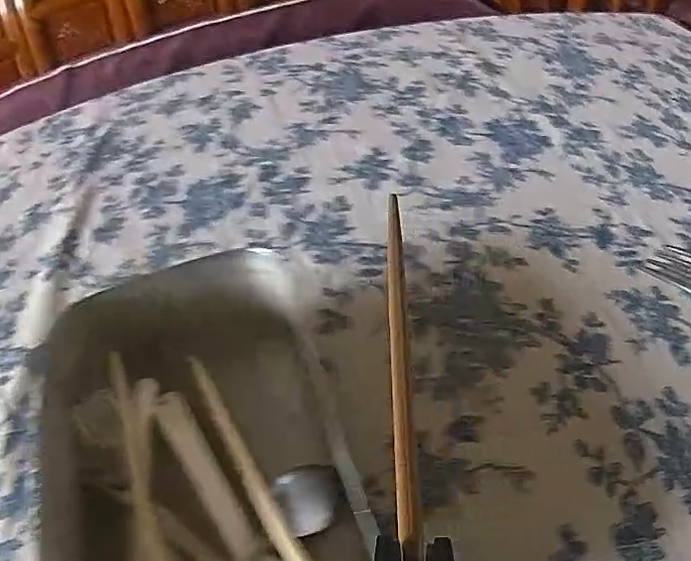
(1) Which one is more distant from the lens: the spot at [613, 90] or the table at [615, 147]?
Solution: The spot at [613, 90]
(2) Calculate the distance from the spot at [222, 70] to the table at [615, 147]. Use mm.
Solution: 397 millimeters
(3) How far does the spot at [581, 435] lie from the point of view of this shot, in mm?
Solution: 255 millimeters
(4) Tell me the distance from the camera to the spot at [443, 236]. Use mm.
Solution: 367 millimeters
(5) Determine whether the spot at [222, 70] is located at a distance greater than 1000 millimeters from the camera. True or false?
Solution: False
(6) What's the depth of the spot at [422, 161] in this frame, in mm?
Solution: 432 millimeters
